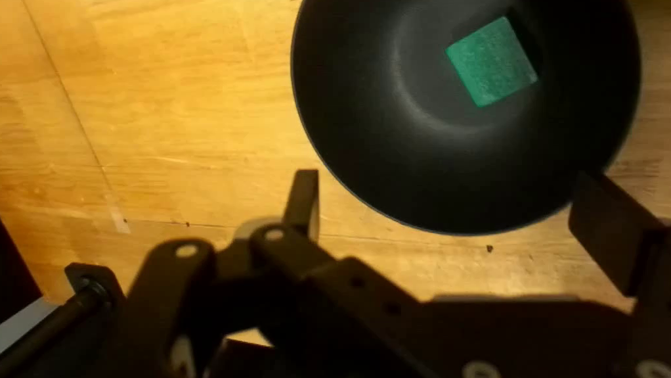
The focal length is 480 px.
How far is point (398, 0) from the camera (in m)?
0.29
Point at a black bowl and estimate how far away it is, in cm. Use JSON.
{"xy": [445, 185], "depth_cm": 29.5}
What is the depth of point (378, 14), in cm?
28.9
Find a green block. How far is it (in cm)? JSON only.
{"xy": [493, 62], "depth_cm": 28.1}
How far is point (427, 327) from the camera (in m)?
0.08
